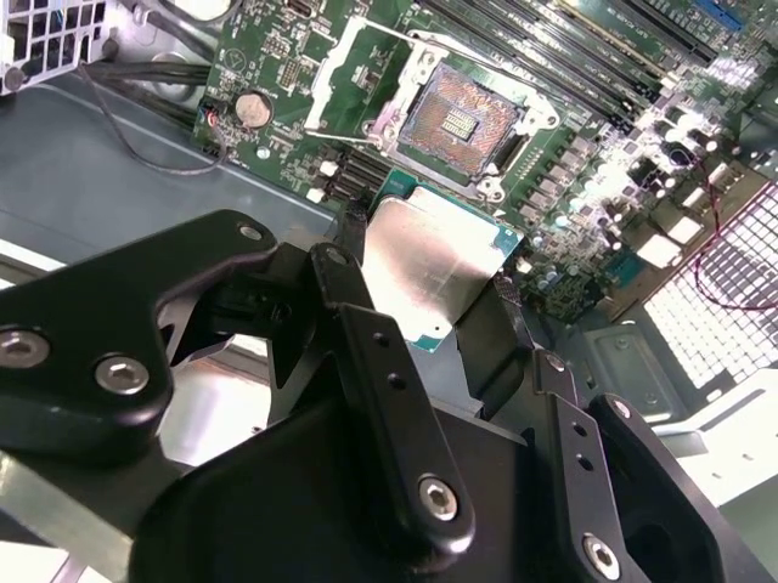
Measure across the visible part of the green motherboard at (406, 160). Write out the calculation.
Actual size ≈ 31.0 cm
Endpoints: (232, 160), (728, 160)
Size in the image = 728 − 232 = 496 px
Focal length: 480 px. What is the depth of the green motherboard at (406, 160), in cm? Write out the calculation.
Depth = focal length × actual size ÷ size in the image = 480 × 31.0 ÷ 496 = 30.0 cm
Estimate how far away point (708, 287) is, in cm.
28.0
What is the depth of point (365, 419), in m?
0.07
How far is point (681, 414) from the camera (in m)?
0.25
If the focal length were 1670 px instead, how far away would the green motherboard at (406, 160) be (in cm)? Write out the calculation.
Depth = focal length × actual size ÷ size in the image = 1670 × 31.0 ÷ 496 = 104.4 cm
